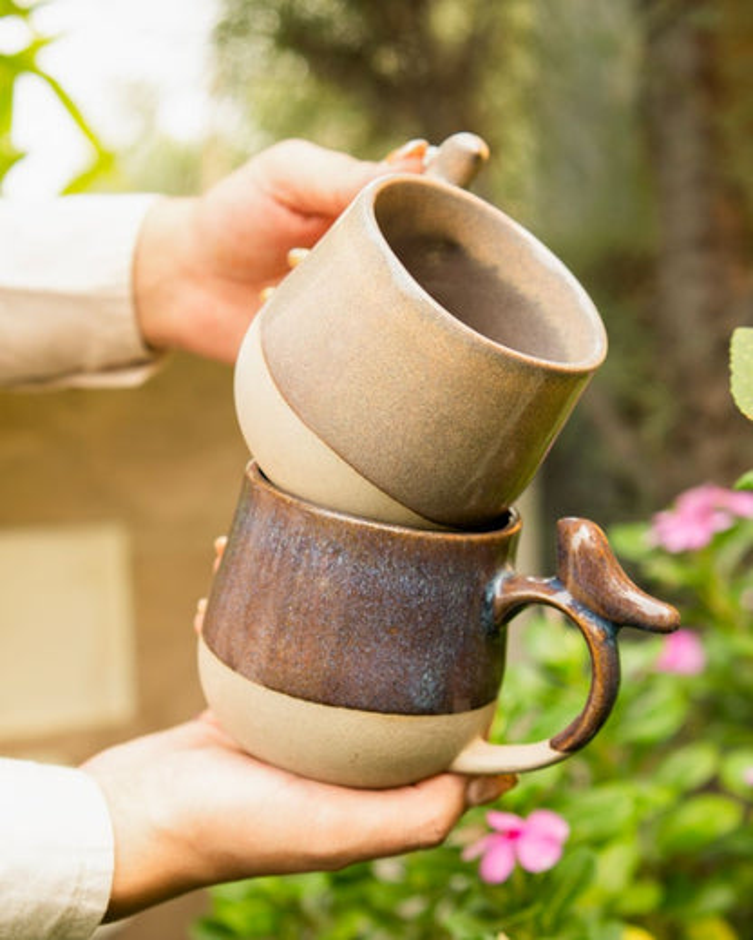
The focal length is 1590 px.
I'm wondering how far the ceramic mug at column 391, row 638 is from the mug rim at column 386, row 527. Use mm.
33 millimetres
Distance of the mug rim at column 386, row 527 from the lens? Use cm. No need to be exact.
46 centimetres
